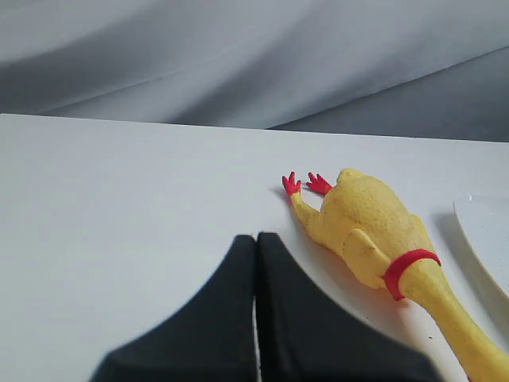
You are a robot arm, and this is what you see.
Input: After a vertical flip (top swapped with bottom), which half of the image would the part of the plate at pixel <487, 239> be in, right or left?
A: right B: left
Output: A
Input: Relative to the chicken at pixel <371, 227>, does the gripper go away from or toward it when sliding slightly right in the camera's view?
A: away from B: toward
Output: B
